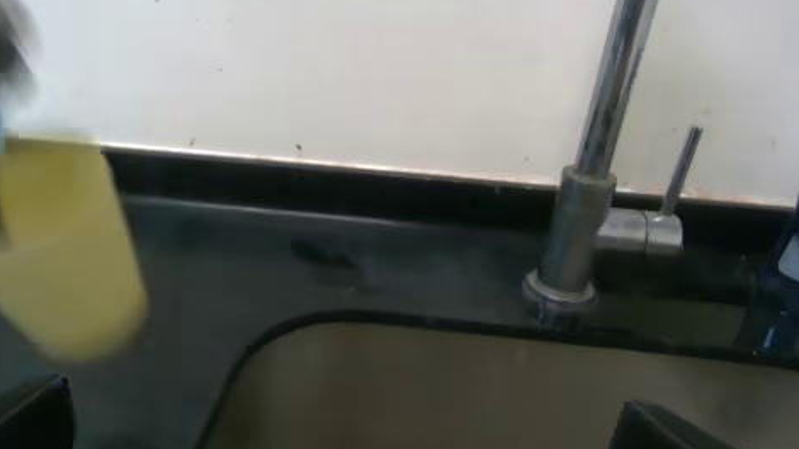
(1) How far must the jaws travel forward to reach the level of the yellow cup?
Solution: 11 centimeters
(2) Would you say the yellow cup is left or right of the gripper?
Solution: left
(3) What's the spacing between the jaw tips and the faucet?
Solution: 33 centimeters
